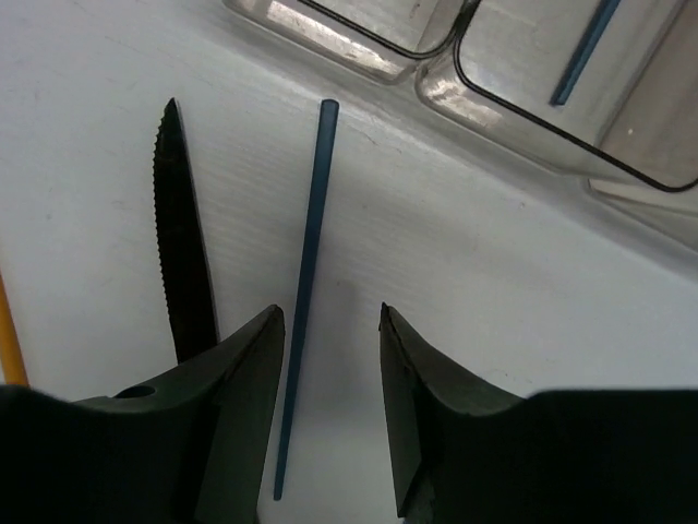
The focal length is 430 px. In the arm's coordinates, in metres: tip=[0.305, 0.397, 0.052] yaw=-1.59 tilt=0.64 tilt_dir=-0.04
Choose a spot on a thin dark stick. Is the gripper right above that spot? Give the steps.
Thin dark stick: pixel (305, 286)
Spot straight below the gripper: (333, 288)
Offset right in the image ≈ -0.012 m
Offset up in the image ≈ 0.001 m
Image right, in the arm's axes = (cos(yaw), sin(yaw)) = (cos(-1.59), sin(-1.59)) = (-0.019, -1.000)
Image up, in the arm's axes = (-sin(yaw), cos(yaw)) = (1.000, -0.019)
Move = offset right * image right + offset up * image up = -0.012 * (-0.019, -1.000) + 0.001 * (1.000, -0.019) = (0.001, 0.012) m
Goal = tip + move = (0.305, 0.397) + (0.001, 0.012) = (0.306, 0.409) m
Length of the move = sqrt(0.001^2 + 0.012^2) = 0.012 m
Lined up (within 0.02 m)? 0.012 < 0.02, so yes
